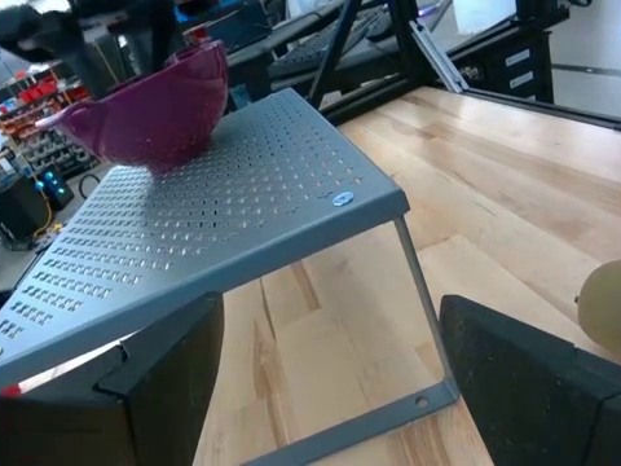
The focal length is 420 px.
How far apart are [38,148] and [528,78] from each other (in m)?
3.61

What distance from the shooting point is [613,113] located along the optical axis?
468 mm

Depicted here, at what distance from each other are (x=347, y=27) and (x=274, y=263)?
0.62m

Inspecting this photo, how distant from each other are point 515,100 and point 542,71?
363mm

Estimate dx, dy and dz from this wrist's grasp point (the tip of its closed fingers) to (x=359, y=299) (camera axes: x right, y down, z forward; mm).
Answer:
(33, 34, 234)

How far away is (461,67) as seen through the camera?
768mm

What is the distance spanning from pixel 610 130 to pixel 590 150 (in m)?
0.04

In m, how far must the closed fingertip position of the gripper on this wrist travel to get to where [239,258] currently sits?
0.06

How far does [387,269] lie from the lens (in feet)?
1.18

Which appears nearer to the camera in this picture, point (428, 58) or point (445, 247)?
point (445, 247)

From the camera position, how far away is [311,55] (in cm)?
84.8

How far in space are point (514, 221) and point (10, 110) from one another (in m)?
3.97

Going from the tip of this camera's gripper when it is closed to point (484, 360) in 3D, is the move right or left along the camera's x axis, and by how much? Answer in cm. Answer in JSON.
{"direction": "right", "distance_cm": 3.0}

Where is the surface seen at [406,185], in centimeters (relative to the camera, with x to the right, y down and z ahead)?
(10.7, -5.3, 47.5)

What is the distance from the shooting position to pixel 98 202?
30.8 cm

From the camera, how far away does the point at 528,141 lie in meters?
0.46

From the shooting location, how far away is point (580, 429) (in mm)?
63

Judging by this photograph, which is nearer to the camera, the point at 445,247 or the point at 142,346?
the point at 142,346

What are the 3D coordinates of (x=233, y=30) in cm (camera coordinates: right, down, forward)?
(-20.4, -53.4, 109.7)

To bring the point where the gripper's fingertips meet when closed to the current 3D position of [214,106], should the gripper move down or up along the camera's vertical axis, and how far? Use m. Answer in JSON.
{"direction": "up", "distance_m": 0.115}

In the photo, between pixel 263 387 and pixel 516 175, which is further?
pixel 516 175

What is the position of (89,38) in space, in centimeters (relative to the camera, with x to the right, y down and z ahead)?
(-18.2, -16.0, 33.6)

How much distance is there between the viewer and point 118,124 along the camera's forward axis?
0.28 meters

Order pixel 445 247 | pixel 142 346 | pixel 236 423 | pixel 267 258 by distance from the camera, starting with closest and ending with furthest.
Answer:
1. pixel 142 346
2. pixel 267 258
3. pixel 236 423
4. pixel 445 247

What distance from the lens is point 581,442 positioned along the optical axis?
2.48 inches

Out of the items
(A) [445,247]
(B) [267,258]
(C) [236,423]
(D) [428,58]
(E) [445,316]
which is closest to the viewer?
(E) [445,316]

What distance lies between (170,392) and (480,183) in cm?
41.1
